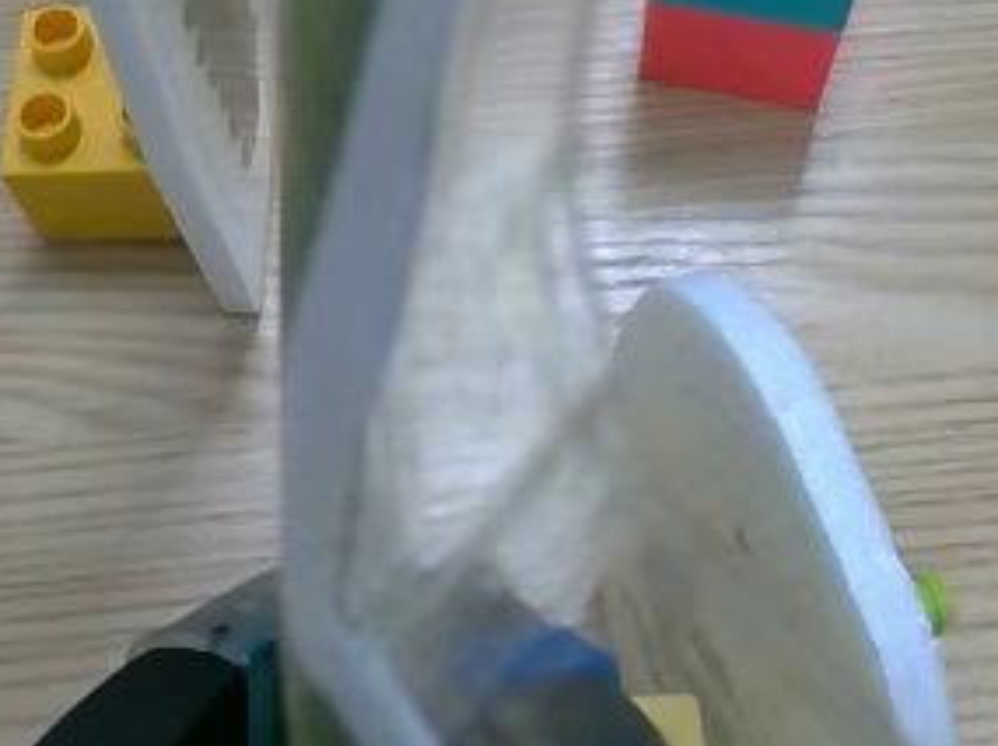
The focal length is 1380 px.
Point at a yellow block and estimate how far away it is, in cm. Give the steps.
Pixel: (71, 166)
Endpoints: (19, 33), (104, 240)
Size in the image = √((104 - 19)² + (240 - 33)²) = 224 px
Actual size ≈ 3.6 cm
Distance from the camera = focal length × actual size / size in the image = 1380 × 3.6 / 224 = 22.2 cm
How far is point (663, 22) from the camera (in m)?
0.23
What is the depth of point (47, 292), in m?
0.23
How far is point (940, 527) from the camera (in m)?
0.22
